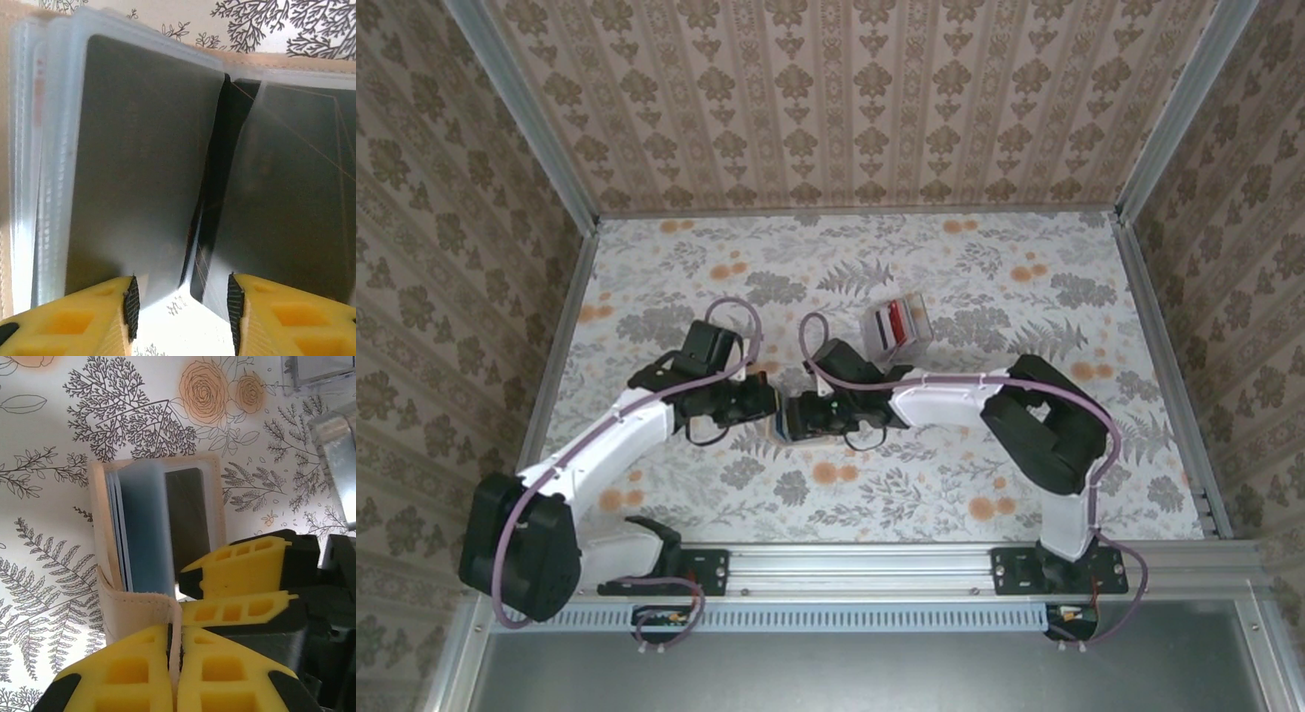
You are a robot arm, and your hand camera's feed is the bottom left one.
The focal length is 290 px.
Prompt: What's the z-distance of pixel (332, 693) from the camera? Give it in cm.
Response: Depth: 10.9 centimetres.

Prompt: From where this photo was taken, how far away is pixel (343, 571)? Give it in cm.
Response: I'd say 12.0 centimetres.

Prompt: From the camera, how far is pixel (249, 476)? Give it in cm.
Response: Maybe 22.1 centimetres.

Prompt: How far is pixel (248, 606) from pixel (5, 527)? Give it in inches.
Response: Roughly 4.7 inches in a straight line.

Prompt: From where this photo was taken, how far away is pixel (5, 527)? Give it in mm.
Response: Depth: 140 millimetres.

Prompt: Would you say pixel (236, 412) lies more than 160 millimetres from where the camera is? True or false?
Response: True

